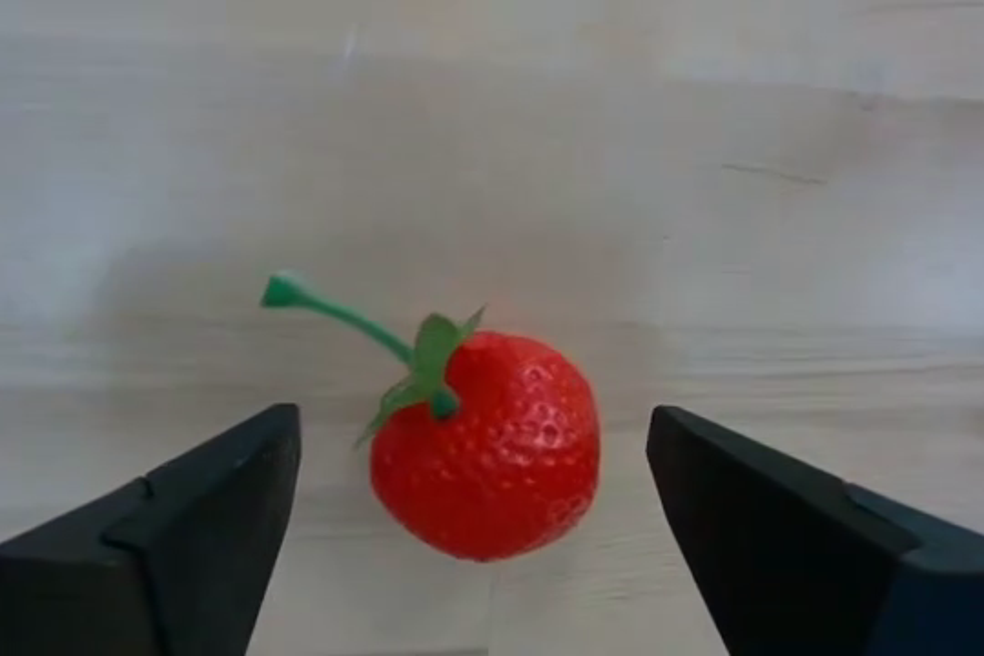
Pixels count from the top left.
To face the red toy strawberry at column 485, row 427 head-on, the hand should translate 1 mm to the left and 5 mm up.
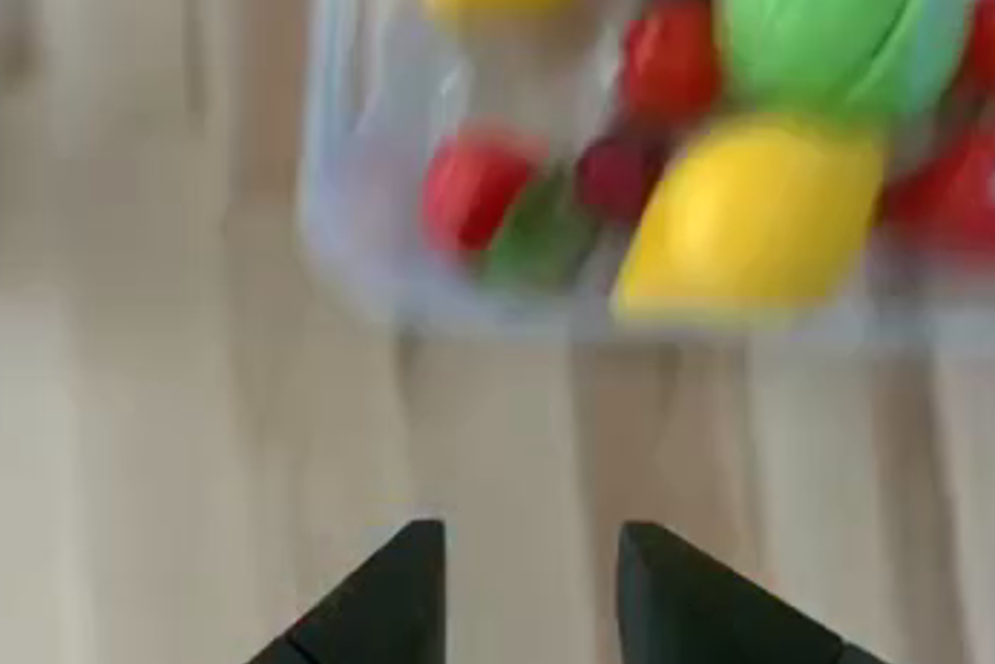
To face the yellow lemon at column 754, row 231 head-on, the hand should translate 48 mm to the right and 25 mm up.
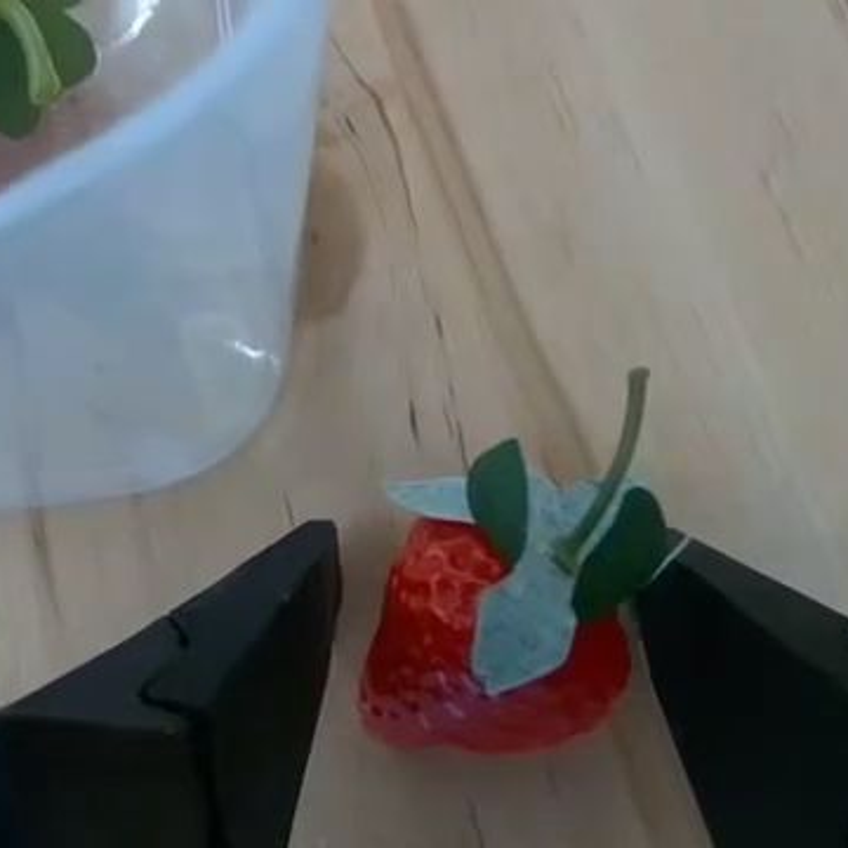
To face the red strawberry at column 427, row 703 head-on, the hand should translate 10 mm to the left and 2 mm down.
